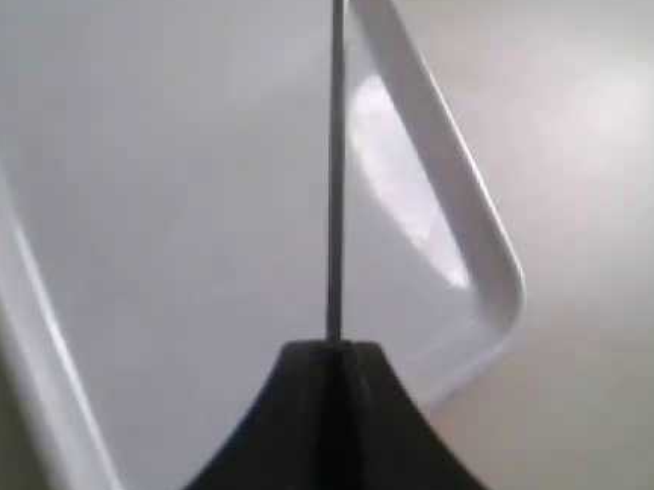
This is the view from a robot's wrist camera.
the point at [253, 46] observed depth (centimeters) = 28.3
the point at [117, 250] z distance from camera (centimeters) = 23.6
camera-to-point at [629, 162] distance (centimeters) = 39.0
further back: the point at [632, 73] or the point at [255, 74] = point at [632, 73]
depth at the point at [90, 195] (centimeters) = 23.6
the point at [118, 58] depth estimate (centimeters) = 25.3
